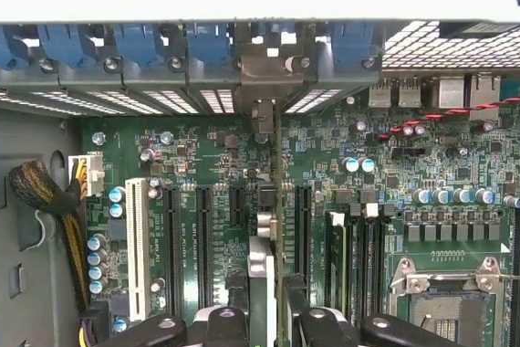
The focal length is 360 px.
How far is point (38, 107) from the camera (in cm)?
16.5
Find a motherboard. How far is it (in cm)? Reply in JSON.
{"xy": [395, 224], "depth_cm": 22.9}
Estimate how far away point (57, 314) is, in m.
0.204
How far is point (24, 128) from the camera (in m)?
0.174
